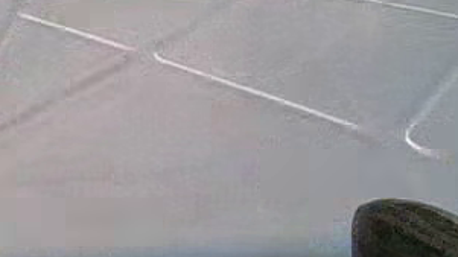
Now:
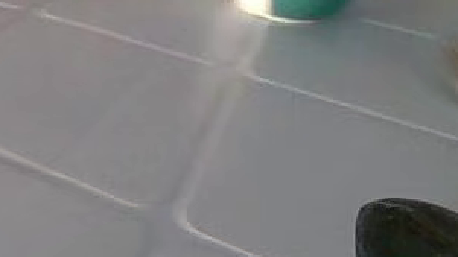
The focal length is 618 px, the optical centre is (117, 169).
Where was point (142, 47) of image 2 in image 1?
out of view
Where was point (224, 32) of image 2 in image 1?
out of view
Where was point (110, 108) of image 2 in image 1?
out of view
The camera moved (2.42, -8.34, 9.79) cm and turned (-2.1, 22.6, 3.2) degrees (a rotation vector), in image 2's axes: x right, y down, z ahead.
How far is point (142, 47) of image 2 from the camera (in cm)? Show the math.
Same point in image 1: out of view, so can't triangulate
Depth ≈ 27.5 cm
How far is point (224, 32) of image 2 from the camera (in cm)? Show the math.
Same point in image 1: out of view, so can't triangulate
Depth ≈ 29.3 cm
